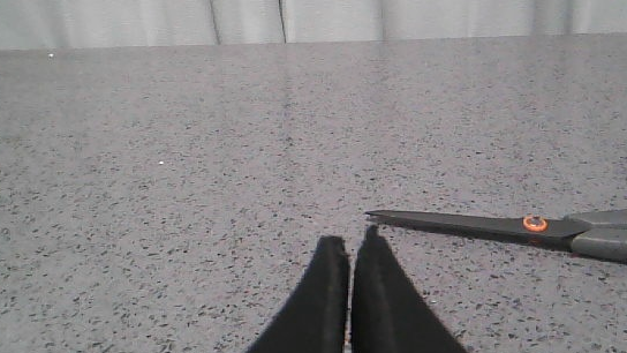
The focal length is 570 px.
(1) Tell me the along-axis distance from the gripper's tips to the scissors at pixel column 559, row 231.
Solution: 132 millimeters
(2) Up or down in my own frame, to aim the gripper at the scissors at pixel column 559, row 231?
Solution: down
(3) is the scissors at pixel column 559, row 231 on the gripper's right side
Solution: yes
